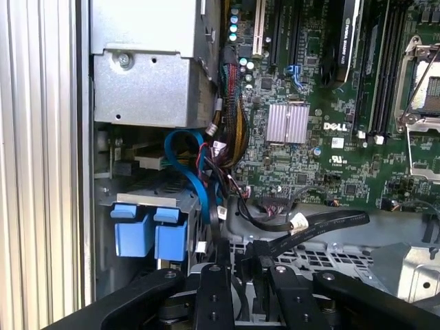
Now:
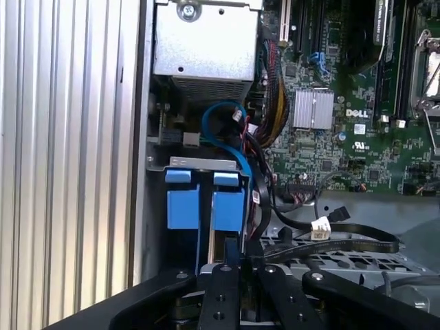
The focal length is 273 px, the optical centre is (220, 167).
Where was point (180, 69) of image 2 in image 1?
[118, 116]
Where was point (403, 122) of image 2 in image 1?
[382, 138]
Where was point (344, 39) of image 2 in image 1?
[323, 49]
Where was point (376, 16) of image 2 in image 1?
[342, 36]
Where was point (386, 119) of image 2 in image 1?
[363, 136]
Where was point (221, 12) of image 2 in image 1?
[154, 60]
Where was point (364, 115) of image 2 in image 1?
[343, 128]
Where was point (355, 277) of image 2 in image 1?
hidden
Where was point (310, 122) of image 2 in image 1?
[284, 136]
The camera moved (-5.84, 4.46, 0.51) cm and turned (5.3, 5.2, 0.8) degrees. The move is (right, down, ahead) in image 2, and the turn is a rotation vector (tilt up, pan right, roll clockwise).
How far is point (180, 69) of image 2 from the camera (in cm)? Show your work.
In image 1: (118, 116)
Lens distortion: small
Without the rotation = (118, 116) rotated by (-5.3, -5.2, -0.8) degrees = (90, 142)
Disparity in x = 90 - 180 = -90 px
Pixels from centre = 90 - 220 = -130 px
Depth = (focal length * move right - pixels from centre * move ahead) / disparity = (273 * (-5.84) - (-130) * 0.51) / (-90) = (-1594.32 - (-66.3)) / (-90) = -1528.02 / (-90) = 17.0 cm
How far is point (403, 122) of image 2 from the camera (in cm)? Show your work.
In image 1: (382, 138)
Lens distortion: small
Without the rotation = (382, 138) rotated by (-5.3, -5.2, -0.8) degrees = (349, 162)
Disparity in x = 349 - 403 = -54 px
Pixels from centre = 349 - 220 = 129 px
Depth = (focal length * move right - pixels from centre * move ahead) / disparity = (273 * (-5.84) - 129 * 0.51) / (-54) = (-1594.32 - 65.79) / (-54) = -1660.11 / (-54) = 30.7 cm
